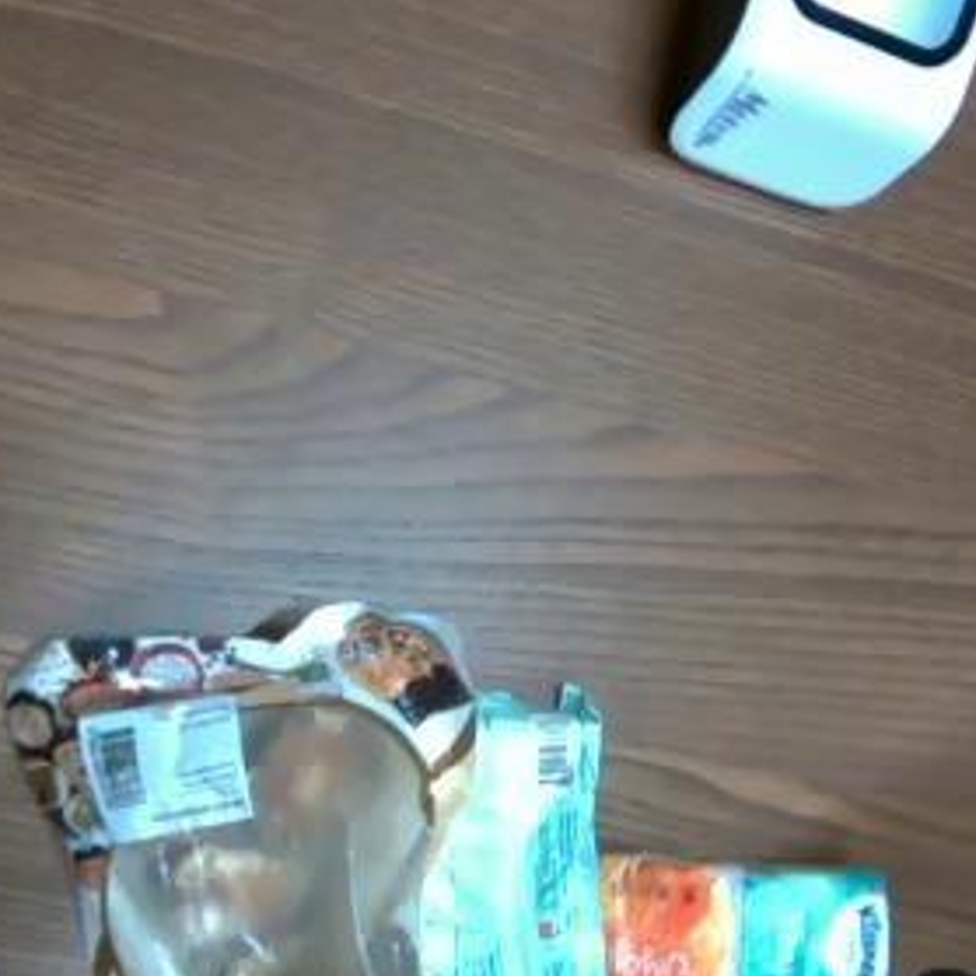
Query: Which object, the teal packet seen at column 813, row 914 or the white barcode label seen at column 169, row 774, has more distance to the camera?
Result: teal packet
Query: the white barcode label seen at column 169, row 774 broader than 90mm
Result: No
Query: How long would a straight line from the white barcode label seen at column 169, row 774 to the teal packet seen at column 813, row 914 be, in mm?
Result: 233
